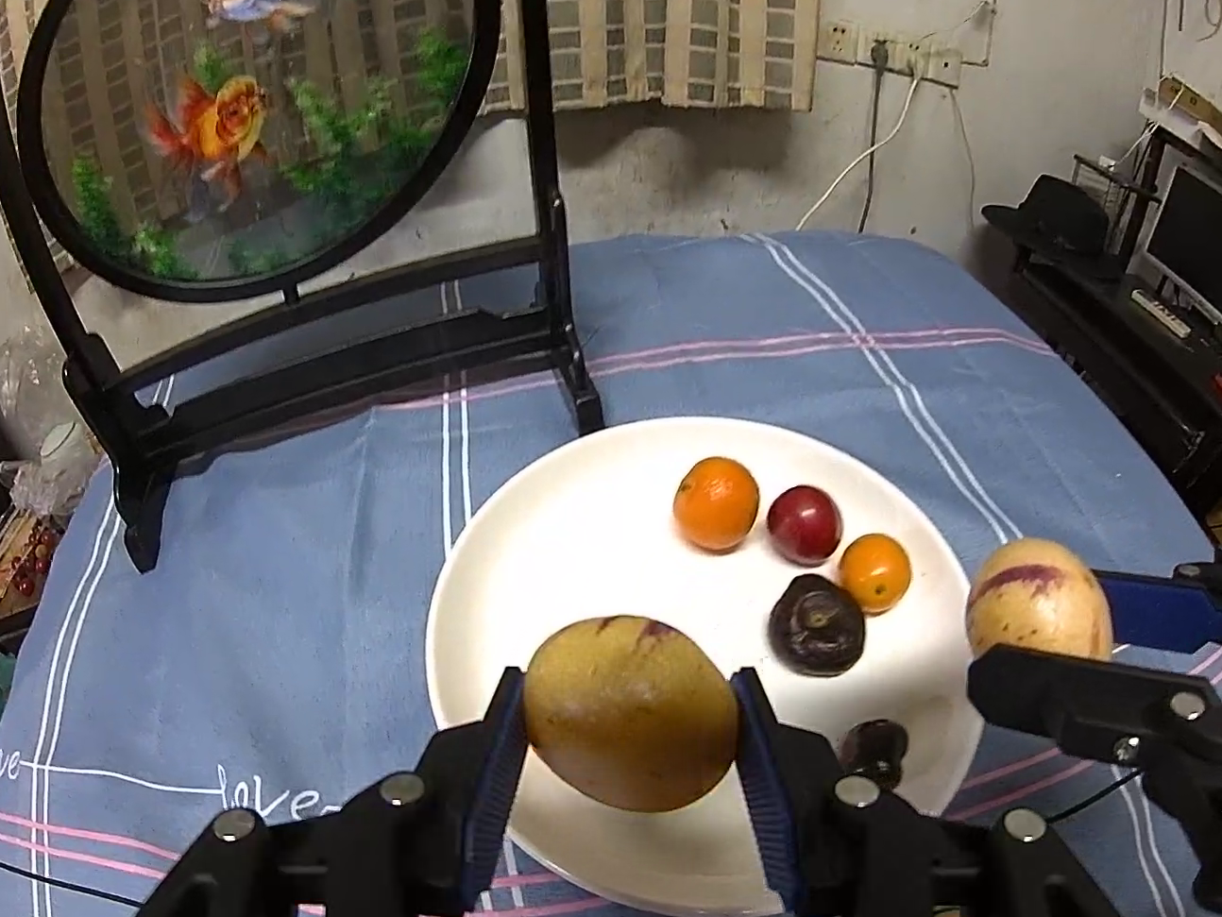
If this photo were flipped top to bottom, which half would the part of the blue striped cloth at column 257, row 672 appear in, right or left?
left

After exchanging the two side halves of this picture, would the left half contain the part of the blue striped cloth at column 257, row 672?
no

